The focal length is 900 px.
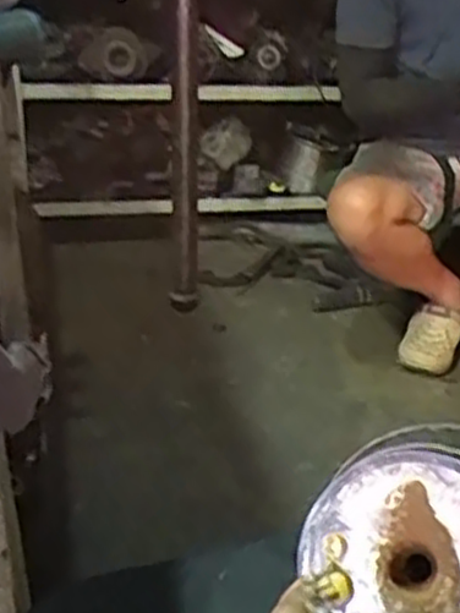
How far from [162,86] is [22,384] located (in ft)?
8.424

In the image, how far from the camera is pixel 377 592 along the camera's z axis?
183 millimetres

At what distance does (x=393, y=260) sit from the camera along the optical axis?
2.096 meters

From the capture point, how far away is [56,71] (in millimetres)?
2516

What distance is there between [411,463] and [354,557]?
0.023 metres

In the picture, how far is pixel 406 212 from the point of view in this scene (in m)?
1.976

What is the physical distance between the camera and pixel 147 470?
1.715 meters

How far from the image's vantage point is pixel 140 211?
2965 mm

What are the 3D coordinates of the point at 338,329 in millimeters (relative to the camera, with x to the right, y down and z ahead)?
(279, 60, 2318)

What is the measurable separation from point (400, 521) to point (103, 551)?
4.931 feet

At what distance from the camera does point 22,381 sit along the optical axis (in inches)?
12.76

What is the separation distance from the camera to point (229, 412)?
76.60 inches

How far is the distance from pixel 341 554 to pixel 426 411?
188.1cm

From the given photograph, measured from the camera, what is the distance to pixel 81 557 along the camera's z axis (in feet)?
5.206

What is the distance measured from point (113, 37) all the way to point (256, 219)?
2.230ft

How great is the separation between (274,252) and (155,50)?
27.47 inches

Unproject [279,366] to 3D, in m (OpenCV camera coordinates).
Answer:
(0.117, 0.142, 2.130)

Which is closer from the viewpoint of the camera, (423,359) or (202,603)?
(202,603)

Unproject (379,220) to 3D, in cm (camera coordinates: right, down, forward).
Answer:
(31.3, -17.8, 189.3)

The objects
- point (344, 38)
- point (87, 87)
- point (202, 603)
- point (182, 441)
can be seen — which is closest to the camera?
point (202, 603)

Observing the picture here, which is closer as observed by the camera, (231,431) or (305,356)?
(231,431)

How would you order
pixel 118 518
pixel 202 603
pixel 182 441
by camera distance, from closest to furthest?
pixel 202 603
pixel 118 518
pixel 182 441
